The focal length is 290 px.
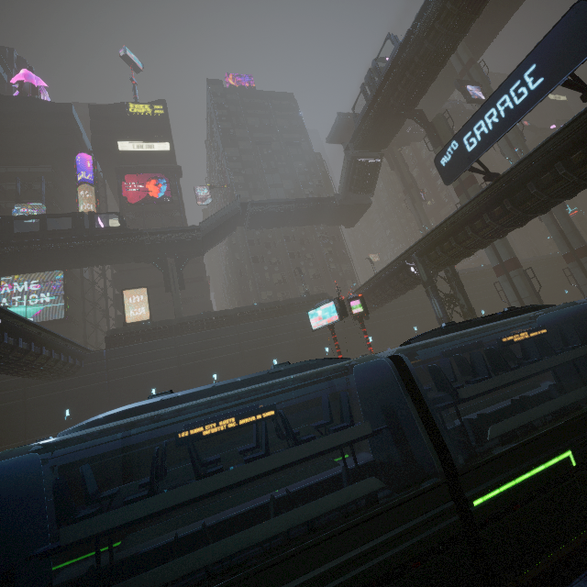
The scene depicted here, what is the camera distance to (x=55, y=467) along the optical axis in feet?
36.1

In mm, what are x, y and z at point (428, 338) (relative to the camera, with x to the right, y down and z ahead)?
(3875, 1300, 8406)

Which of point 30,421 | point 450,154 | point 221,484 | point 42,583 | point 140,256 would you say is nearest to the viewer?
point 221,484

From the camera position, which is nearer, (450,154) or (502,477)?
(502,477)

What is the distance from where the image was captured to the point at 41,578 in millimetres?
5680

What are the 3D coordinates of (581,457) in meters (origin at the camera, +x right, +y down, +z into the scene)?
(7.00, 3.97, 7.12)

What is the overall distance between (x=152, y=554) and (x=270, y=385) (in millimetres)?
7357

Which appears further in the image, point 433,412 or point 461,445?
point 461,445

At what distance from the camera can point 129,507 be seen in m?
4.78

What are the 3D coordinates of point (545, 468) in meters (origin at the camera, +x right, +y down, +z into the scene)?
(5.79, 4.02, 6.75)

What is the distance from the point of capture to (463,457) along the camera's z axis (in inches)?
289

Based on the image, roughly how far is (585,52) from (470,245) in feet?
34.1

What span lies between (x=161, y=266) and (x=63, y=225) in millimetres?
22062

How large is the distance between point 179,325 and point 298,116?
5108 cm

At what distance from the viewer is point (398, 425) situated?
7.08 metres

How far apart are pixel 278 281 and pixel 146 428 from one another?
2806 centimetres

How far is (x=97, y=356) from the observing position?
2644 cm

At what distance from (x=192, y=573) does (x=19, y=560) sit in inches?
128

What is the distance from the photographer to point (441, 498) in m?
5.93

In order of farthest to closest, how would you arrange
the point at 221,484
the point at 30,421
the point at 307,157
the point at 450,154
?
the point at 307,157
the point at 30,421
the point at 450,154
the point at 221,484

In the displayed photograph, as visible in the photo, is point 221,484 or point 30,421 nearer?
point 221,484

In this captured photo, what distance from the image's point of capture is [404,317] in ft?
120

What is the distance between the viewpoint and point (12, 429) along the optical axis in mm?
23344
